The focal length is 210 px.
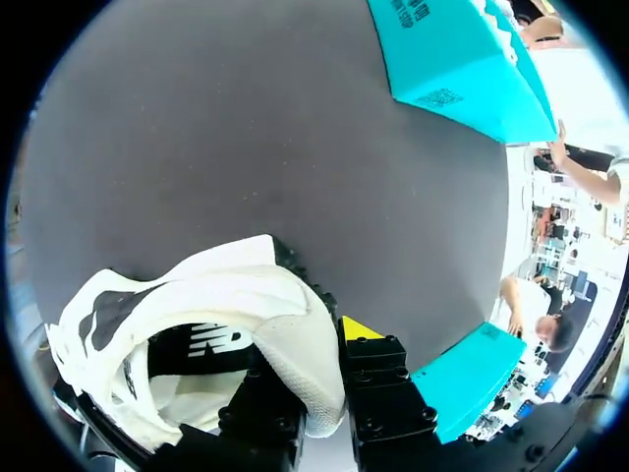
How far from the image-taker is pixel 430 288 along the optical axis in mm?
257

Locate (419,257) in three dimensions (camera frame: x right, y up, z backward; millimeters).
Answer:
(111, -19, -235)

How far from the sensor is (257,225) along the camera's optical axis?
0.17 m

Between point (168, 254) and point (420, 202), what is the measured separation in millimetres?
264

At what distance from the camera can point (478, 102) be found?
5.64 inches

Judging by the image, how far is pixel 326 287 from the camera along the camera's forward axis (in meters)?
0.20

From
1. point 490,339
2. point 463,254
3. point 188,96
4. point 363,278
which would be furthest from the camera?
point 490,339

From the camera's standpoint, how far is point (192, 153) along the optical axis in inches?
5.26

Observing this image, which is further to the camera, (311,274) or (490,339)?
(490,339)

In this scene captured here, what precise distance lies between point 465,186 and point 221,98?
31.7cm

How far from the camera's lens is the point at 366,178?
0.626 ft

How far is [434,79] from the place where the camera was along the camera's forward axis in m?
0.12

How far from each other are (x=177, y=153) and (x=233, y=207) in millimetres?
73

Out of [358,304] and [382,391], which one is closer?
[382,391]

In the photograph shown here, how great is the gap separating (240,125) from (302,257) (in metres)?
0.13

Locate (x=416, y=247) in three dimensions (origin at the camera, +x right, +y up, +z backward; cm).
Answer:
(10.4, -0.6, -23.1)

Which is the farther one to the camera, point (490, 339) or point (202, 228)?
point (490, 339)

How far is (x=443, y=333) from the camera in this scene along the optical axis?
30.0 centimetres

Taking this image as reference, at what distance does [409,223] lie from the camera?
0.722ft

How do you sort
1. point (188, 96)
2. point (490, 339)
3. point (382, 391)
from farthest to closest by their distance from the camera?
point (490, 339) > point (188, 96) > point (382, 391)

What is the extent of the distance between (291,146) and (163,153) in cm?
11.6

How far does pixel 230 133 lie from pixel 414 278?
9.94 inches

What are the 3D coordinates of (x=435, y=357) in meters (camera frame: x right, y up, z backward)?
(0.205, -0.221, -0.312)
